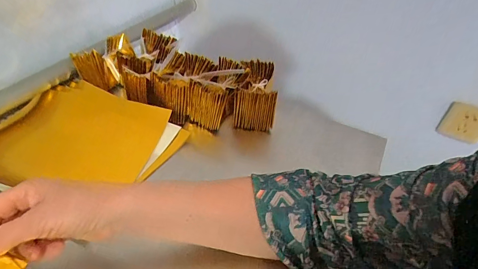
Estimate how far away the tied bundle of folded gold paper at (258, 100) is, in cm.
57.4
